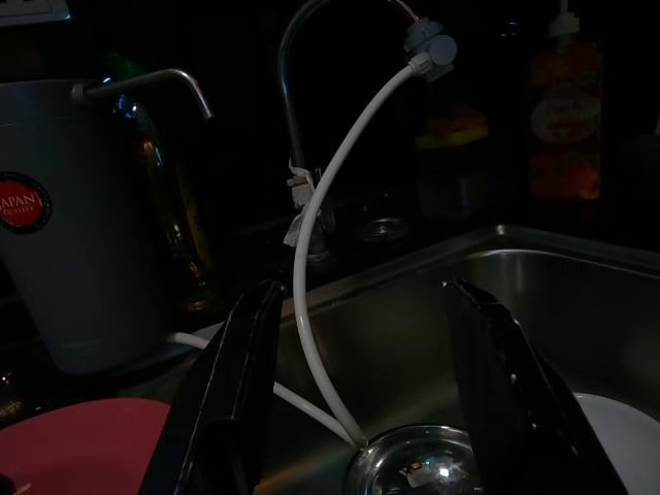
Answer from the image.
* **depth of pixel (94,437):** 265mm
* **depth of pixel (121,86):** 295mm
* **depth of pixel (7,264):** 323mm
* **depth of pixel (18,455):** 260mm
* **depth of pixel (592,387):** 465mm
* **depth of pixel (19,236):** 306mm
